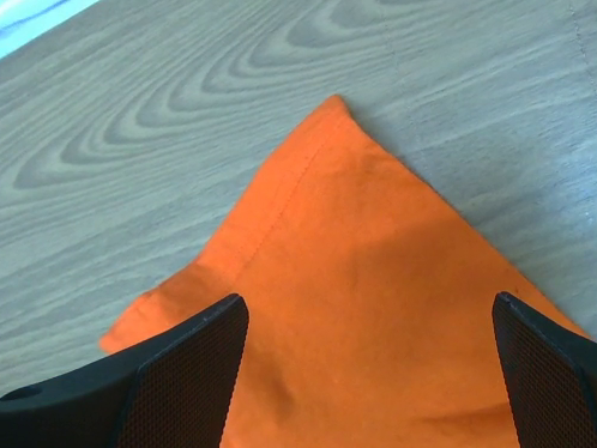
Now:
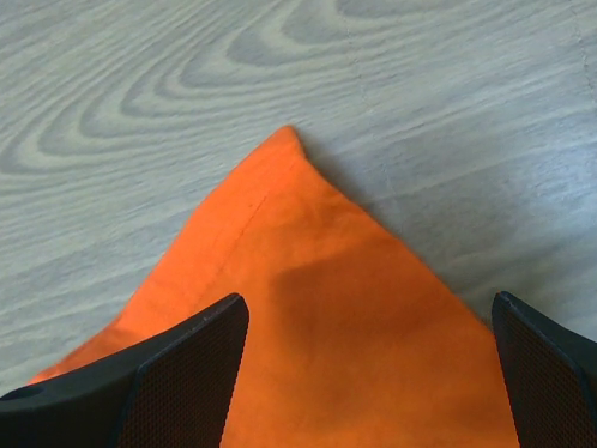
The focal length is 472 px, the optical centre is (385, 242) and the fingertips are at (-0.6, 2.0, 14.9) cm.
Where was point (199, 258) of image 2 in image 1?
[263, 206]
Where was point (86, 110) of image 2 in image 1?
[174, 90]
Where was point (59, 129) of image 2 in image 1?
[152, 106]
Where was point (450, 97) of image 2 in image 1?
[467, 66]
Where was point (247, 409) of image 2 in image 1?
[302, 329]
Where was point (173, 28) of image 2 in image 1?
[243, 20]
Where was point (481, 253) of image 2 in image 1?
[494, 192]
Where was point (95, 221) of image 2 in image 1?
[180, 179]
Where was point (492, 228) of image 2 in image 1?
[503, 171]
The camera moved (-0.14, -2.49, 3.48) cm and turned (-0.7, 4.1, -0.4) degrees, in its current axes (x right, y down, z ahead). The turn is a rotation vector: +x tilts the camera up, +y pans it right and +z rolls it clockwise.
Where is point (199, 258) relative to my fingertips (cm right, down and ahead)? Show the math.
In image 1: (263, 206)
Lens distortion: small
Without the rotation = (263, 206) rotated by (0.7, -4.1, 0.4) degrees = (226, 198)
Shift in y = 198 - 258 = -60 px
Pixels from centre = 198 - 242 = -44 px
Depth = (focal length · move down - pixels from centre · move ahead) / shift = (472 · (-2.49) - (-44) · 3.48) / (-60) = (-1175.28 - (-153.12)) / (-60) = -1022.16 / (-60) = 17.0 cm
Right of the camera = (x - centre x) · depth / focal length = (199 - 385) · 17.0 / 472 = -6.7 cm
Down from the camera = (y - centre y) · depth / focal length = (258 - 242) · 17.0 / 472 = 0.6 cm
Offset = (right, down, depth) - fingertips = (-6.7, 0.6, 17.0) - (-0.6, 2.0, 14.9) = (-6.1, -1.4, 2.1) cm
Would the fingertips close on that exact spot? no
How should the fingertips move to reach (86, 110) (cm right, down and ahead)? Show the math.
In image 1: (174, 90)
Lens distortion: small
Without the rotation = (174, 90) rotated by (0.7, -4.1, 0.4) degrees = (132, 76)
Shift in x = 132 - 86 = 46 px
Pixels from centre = 132 - 385 = -253 px
Depth = (focal length · move right - pixels from centre · move ahead) / shift = (472 · (-0.14) - (-253) · 3.48) / 46 = (-66.08 - (-880.44)) / 46 = 814.36 / 46 = 17.7 cm
Right of the camera ≈ -11.4 cm
Down from the camera ≈ -5.0 cm
Offset = (right, down, depth) - fingertips = (-11.4, -5.0, 17.7) - (-0.6, 2.0, 14.9) = (-10.8, -7.0, 2.8) cm
Would the fingertips close on that exact spot? no
